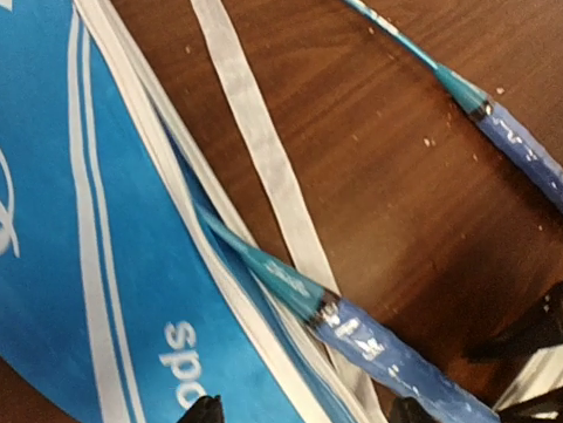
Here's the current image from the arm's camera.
The blue handle near [348, 329] right of the gripper?
yes
please estimate depth for the blue handle near [348, 329]
Roughly is fine.
189mm
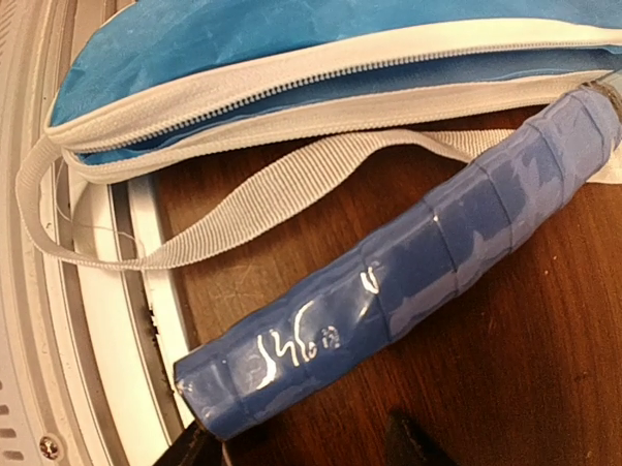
The blue handle near [361, 304] right of the gripper?
yes
please estimate depth for the blue handle near [361, 304]
Roughly is fine.
79mm
